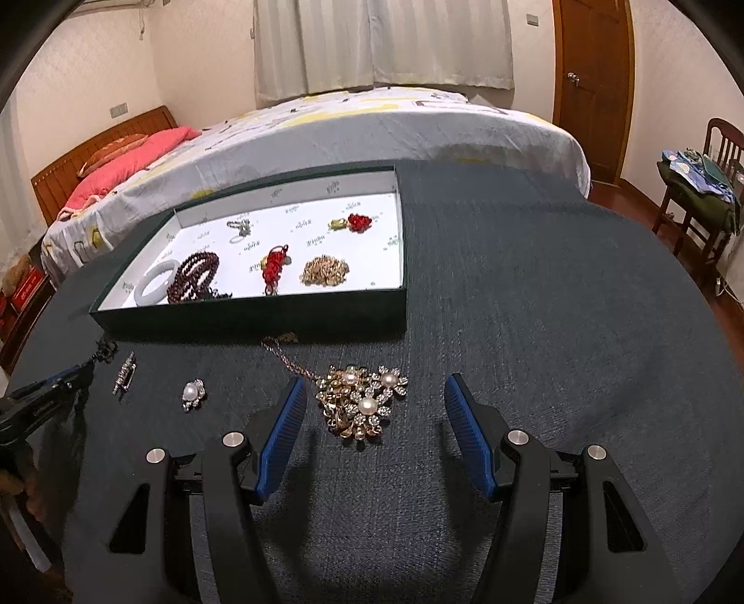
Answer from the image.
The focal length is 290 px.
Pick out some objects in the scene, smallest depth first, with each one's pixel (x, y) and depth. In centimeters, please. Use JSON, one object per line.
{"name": "gold pearl flower brooch", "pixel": [354, 401], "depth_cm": 13.9}
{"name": "silver brooch", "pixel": [194, 393], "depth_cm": 15.2}
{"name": "white jade bangle", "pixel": [160, 292], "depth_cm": 23.0}
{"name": "red bead jewelry", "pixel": [275, 259], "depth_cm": 23.1}
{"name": "red bead jewelry", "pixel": [355, 223], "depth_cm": 26.2}
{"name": "green jewelry box", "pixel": [352, 213], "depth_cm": 26.7}
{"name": "bed", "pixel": [388, 123], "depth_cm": 43.6}

